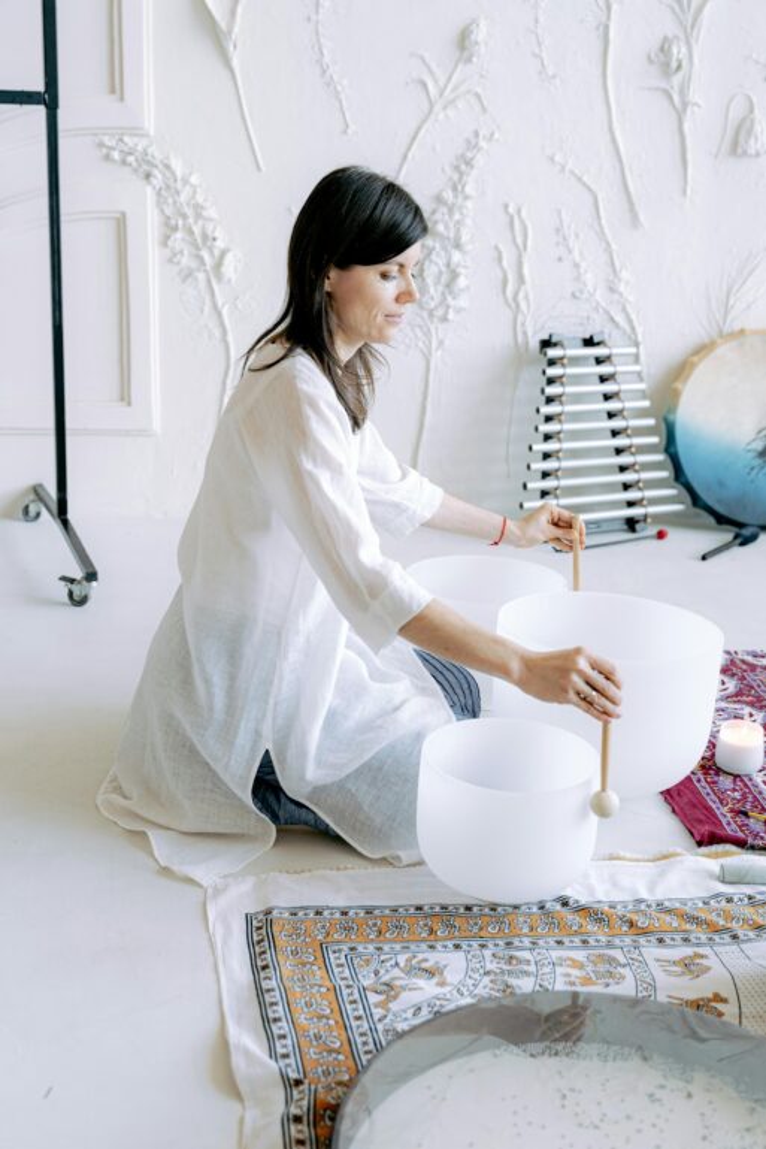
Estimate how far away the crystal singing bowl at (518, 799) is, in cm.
184.8
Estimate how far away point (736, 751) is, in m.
2.424
